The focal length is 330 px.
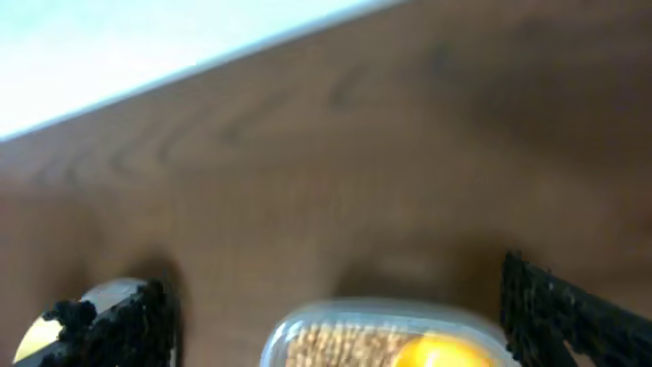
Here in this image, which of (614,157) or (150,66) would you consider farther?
(150,66)

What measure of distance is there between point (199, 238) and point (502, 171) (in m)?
0.300

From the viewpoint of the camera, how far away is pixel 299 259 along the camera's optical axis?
30.2 cm

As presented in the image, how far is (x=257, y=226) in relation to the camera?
330 mm

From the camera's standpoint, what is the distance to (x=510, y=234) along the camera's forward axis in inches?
9.24

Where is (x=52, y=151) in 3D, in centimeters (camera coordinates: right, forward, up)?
(-44.4, 53.7, 5.0)

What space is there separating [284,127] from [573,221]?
25.5cm

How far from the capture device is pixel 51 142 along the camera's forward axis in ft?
1.785

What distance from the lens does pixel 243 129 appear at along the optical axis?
36.6 cm

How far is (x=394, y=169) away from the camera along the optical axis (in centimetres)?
28.3

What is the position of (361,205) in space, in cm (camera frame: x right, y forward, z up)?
(3.3, 28.8, -2.1)

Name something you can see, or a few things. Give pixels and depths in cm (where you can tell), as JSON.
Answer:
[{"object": "scoop", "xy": [438, 353]}, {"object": "tub", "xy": [307, 336], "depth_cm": 22.3}]

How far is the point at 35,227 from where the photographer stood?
19.98 inches

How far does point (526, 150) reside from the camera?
0.796 feet

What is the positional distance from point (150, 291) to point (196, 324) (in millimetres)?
285

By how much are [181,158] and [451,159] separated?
0.305 metres

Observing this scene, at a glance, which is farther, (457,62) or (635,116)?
(457,62)

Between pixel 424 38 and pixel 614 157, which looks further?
pixel 424 38
